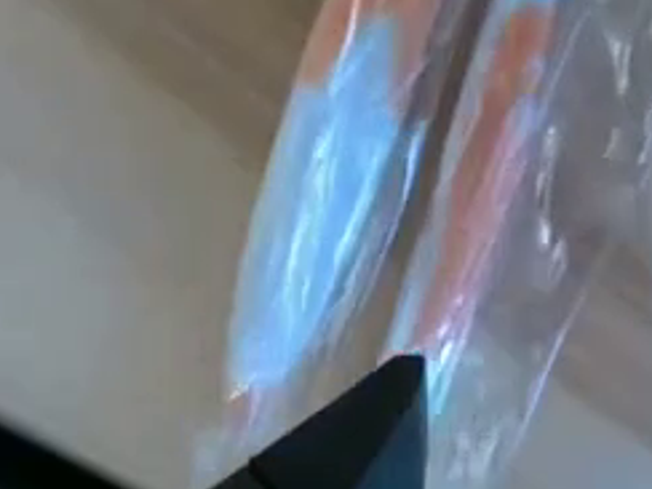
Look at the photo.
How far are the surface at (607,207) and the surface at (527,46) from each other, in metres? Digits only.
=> 0.026
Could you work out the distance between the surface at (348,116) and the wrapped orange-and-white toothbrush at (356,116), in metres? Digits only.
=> 0.001
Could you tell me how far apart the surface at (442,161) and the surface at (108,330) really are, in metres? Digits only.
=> 0.060
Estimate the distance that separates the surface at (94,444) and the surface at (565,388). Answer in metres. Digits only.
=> 0.078
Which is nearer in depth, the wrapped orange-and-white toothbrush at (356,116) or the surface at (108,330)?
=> wrapped orange-and-white toothbrush at (356,116)
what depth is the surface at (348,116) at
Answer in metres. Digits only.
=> 0.106
